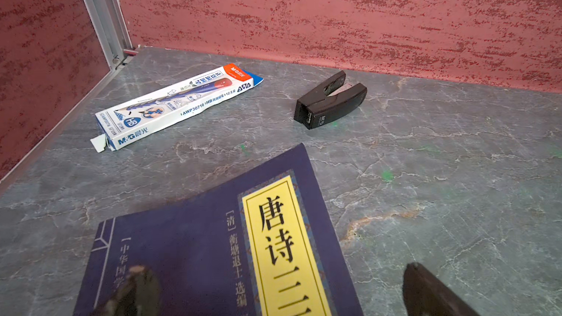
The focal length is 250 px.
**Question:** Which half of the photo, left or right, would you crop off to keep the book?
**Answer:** right

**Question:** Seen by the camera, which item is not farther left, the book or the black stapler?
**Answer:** the black stapler

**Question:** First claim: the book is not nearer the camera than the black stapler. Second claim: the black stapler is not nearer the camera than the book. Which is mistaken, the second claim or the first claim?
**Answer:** the first claim

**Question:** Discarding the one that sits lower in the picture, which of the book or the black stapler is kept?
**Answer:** the black stapler

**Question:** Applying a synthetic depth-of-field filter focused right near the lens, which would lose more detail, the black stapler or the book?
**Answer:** the black stapler

